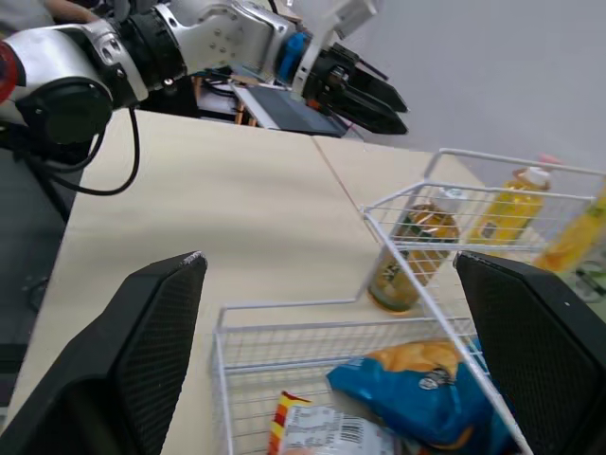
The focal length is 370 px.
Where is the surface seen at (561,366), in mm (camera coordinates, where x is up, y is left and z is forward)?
(-24, -44, 63)

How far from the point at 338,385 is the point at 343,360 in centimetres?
5.2

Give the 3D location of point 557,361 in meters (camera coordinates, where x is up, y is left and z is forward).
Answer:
(-0.023, -0.044, 0.064)

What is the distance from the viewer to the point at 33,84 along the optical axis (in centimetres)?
26.1

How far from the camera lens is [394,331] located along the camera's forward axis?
1.346ft

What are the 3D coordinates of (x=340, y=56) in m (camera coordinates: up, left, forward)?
(0.159, -0.032, 0.340)

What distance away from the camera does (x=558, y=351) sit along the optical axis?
2.53 inches

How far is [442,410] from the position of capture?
0.258 metres

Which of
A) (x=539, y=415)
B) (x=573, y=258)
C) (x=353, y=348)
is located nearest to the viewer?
(x=539, y=415)

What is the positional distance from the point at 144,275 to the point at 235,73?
386 millimetres

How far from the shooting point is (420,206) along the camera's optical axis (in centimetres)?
36.9

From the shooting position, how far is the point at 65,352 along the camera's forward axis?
0.060 metres

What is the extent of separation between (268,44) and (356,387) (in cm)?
31.3

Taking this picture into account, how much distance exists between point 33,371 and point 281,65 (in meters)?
0.332

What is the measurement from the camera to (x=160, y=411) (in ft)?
0.231

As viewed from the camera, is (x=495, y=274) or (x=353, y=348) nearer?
(x=495, y=274)

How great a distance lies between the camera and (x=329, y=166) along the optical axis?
0.696 m

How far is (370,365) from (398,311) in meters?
0.145

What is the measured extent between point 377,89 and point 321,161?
13.47 inches

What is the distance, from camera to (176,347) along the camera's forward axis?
0.078m

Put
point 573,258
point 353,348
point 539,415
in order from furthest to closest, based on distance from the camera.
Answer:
point 353,348 → point 573,258 → point 539,415

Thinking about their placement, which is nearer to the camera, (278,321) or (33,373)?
(33,373)
